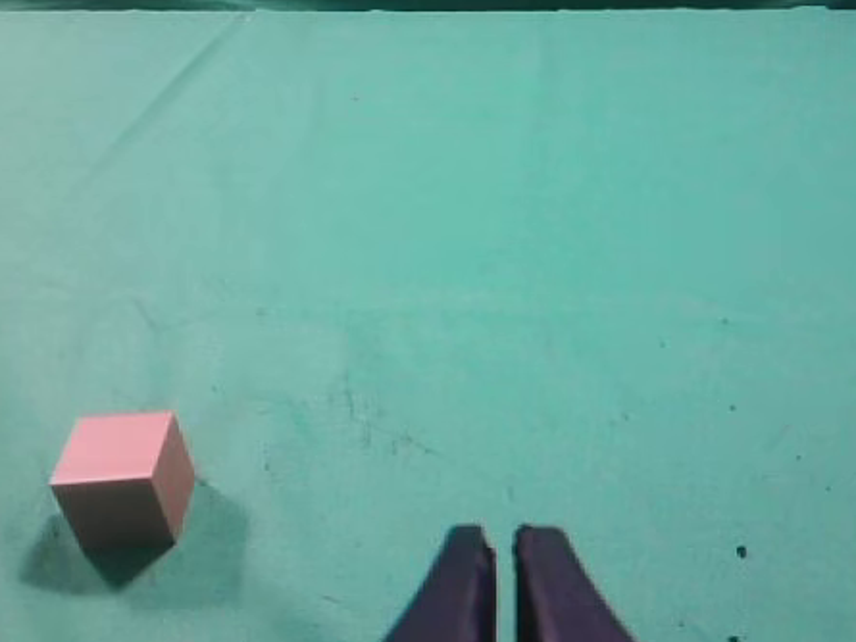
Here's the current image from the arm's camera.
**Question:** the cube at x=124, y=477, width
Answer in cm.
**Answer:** approx. 4.4 centimetres

